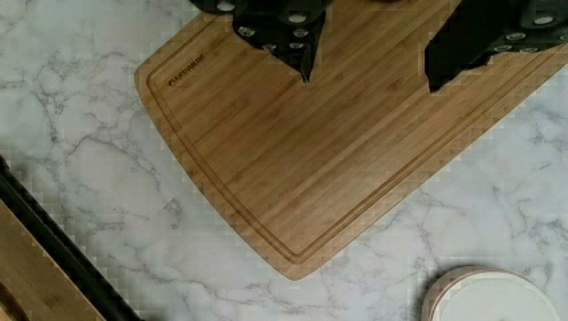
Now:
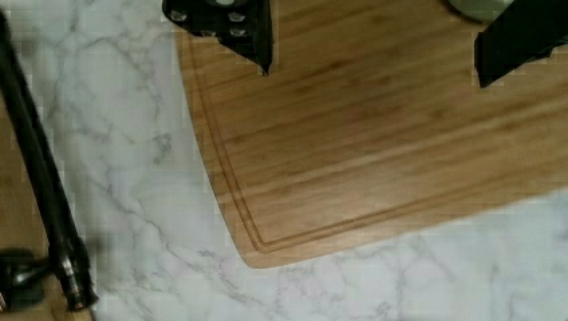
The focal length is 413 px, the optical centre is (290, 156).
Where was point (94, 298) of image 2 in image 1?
out of view
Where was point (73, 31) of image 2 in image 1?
[55, 142]
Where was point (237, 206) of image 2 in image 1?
[261, 234]
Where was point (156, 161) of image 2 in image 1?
[174, 226]
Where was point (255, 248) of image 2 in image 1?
[291, 262]
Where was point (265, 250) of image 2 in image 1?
[301, 260]
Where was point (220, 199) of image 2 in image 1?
[243, 234]
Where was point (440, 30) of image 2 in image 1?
[364, 16]
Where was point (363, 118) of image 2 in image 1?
[334, 115]
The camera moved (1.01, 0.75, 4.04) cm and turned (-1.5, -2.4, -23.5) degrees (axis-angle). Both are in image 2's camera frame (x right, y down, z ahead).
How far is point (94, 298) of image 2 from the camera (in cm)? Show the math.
Same point in image 1: out of view, so can't triangulate
Depth by eye: about 32.6 cm
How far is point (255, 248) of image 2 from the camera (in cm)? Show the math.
Same point in image 1: (291, 262)
Lens distortion: small
With the camera's turn undone = (291, 262) rotated by (1.5, 2.4, 23.5) degrees = (268, 246)
Disparity in x = 268 - 255 = 13 px
Pixels from centre = 268 - 290 = -22 px
Depth = (focal length * move right - pixels from centre * move ahead) / disparity = (413 * 1.01 - (-22) * 4.04) / 13 = (417.13 - (-88.88)) / 13 = 506.01 / 13 = 38.9 cm
